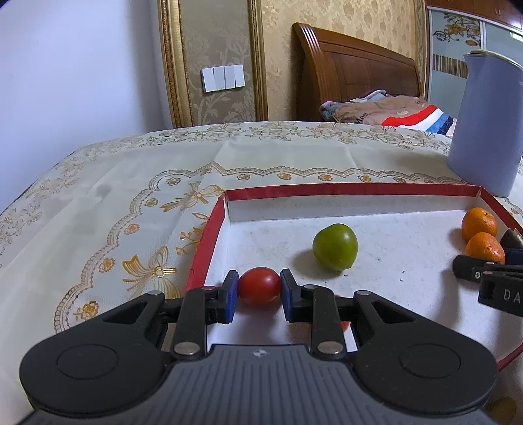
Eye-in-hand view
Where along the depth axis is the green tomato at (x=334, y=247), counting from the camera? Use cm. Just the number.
16.6
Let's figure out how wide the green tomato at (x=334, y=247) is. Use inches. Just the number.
1.3
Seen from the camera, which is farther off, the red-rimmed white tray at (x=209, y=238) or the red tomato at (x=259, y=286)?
red-rimmed white tray
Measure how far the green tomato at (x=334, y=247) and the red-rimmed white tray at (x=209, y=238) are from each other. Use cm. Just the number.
9.0
